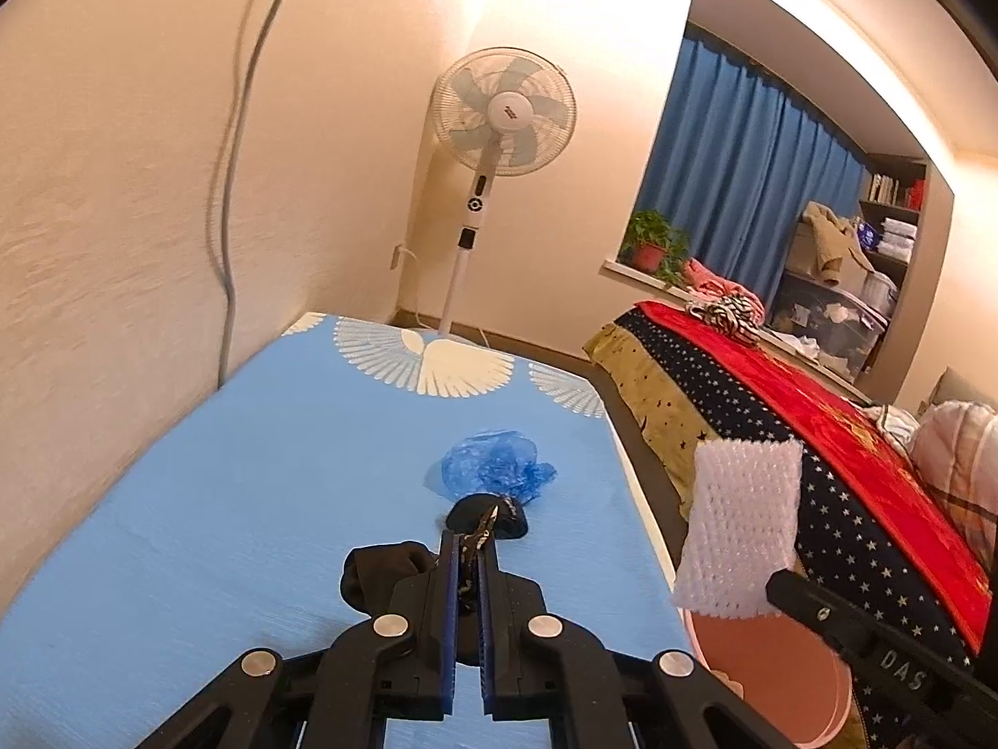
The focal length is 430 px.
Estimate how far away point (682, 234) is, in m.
1.707
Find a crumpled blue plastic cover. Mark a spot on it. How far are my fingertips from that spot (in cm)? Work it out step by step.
Where the fingertips would meet: at (468, 549), depth ~ 13.1 cm
Crumpled blue plastic cover: at (493, 467), depth ~ 37.8 cm
Forward = object depth - fingertip depth = 37.8 - 13.1 = 24.7 cm
Right of the fingertips ~ 2.2 cm
Down from the fingertips ~ -0.9 cm
Distance = sqrt(forward**2 + right**2 + down**2) = sqrt(24.7**2 + 2.2**2 + (-0.9)**2) = 24.8 cm
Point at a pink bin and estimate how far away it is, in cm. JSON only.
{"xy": [772, 684], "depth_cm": 35.6}
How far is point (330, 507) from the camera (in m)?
0.312
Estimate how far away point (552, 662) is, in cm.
6.9
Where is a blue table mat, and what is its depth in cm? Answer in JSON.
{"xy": [228, 470], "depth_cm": 30.3}
